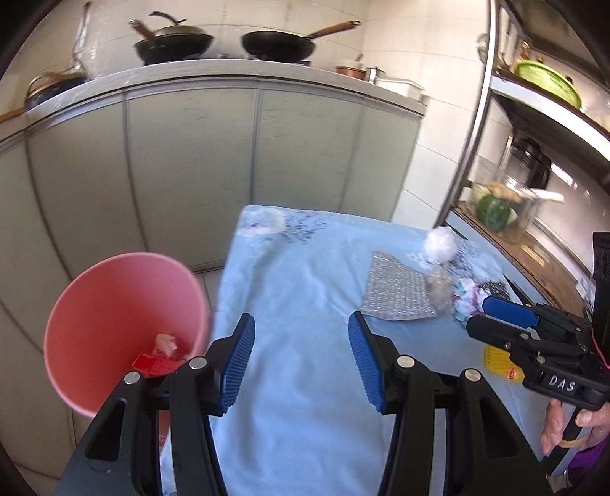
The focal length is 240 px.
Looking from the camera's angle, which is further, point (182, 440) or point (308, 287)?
point (308, 287)

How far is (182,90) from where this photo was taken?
0.451 m

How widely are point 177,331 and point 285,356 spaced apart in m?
0.241

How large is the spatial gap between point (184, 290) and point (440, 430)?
33.0 centimetres

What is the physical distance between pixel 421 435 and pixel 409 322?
9.56 inches

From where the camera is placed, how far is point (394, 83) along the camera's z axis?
0.771 metres

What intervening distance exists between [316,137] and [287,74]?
25.6 centimetres

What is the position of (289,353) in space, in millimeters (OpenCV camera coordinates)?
(-13, 90, 211)

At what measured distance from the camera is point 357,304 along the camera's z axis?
274 mm

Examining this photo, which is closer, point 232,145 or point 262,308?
point 262,308

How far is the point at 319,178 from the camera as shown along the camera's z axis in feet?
2.806

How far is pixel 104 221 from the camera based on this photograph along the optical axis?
55.1 centimetres

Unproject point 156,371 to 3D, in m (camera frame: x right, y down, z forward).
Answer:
(-0.229, 0.176, 0.283)

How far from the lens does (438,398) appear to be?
0.061 m

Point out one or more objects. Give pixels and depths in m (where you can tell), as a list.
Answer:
- metal rack (551, 112)
- red carton (154, 362): 0.299 m
- light blue cloth (305, 305): 0.262 m
- yellow packet (500, 362)
- pink bin (114, 305): 0.262 m

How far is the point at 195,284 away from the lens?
24.2cm

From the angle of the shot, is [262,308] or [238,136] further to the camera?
[238,136]

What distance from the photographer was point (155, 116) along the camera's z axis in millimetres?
462
